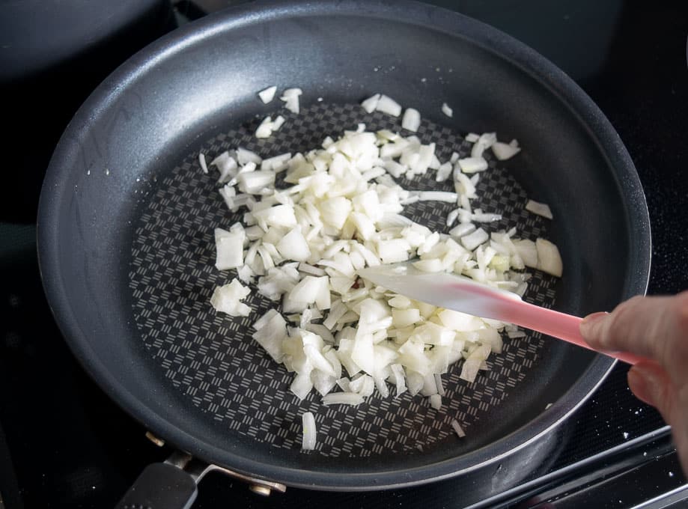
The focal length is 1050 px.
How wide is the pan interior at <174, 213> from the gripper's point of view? Something like 11.3 in.
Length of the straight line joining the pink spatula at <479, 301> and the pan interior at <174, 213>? Estimated: 6.8 in.
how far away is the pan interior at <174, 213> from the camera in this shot 20.6 in from the camera.
